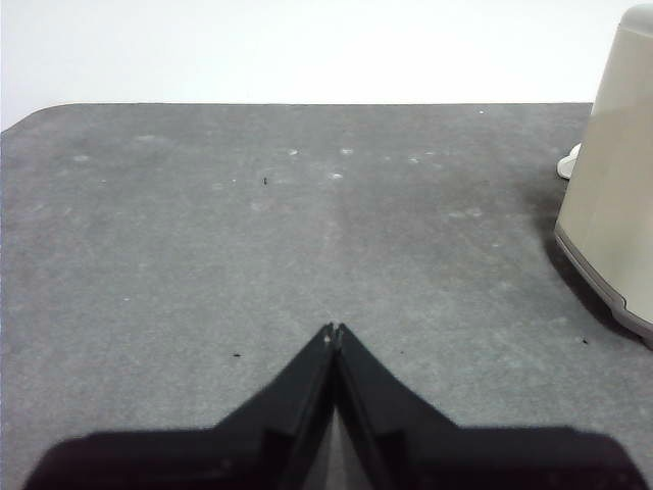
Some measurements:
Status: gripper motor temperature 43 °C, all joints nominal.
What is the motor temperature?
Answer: The gripper motor temperature is 43 °C.
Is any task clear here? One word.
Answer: No
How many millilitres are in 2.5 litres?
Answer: 2500 millilitres
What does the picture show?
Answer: A mostly empty dark grey surface with a cream-coloured appliance-like object at the right edge and a black gripper in the foreground.
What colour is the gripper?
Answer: Black
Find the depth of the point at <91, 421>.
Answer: 9.6 in
